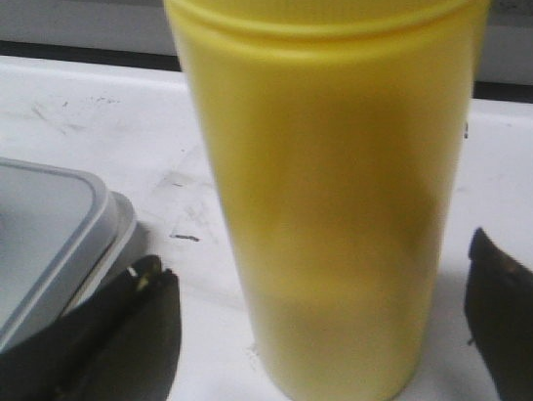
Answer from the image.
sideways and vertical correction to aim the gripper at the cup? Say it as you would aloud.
Zero centimetres to the right; six centimetres up.
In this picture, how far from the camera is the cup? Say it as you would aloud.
Eight centimetres.
